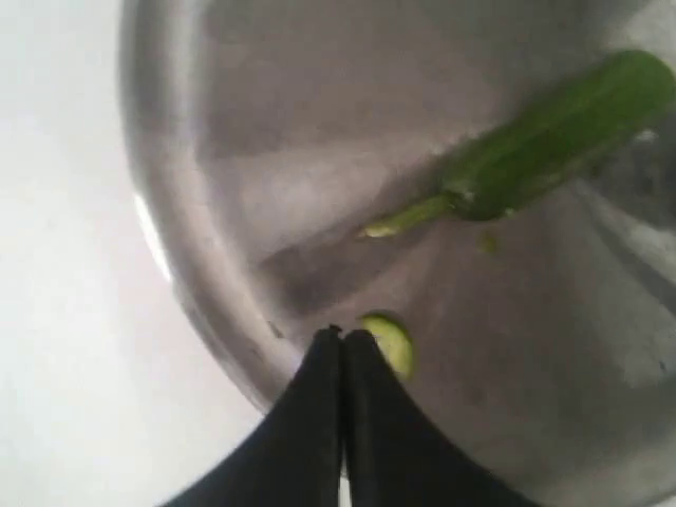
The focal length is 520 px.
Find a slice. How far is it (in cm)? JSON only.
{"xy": [392, 343], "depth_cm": 17.5}
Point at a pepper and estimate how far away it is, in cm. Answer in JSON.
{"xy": [548, 142], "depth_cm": 17.0}
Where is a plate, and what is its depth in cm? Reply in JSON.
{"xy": [317, 127], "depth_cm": 17.5}
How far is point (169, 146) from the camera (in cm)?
17.0
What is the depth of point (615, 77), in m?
0.176
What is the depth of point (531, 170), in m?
0.167
